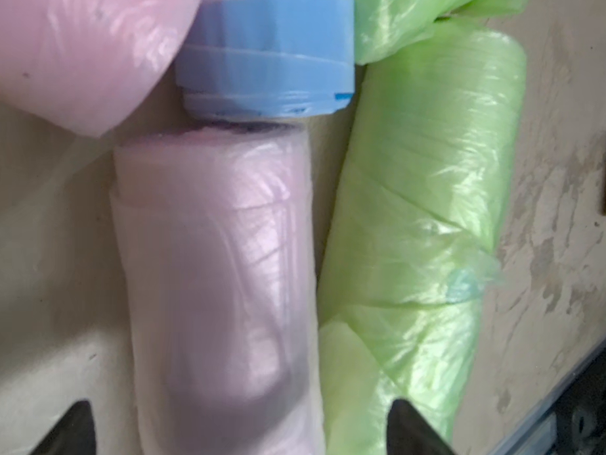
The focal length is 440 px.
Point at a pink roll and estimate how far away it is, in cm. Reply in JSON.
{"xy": [213, 191], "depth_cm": 9.1}
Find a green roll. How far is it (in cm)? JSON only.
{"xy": [410, 265], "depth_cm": 12.9}
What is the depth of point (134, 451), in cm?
13.2
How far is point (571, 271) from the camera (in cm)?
26.2
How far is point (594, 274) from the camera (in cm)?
28.0
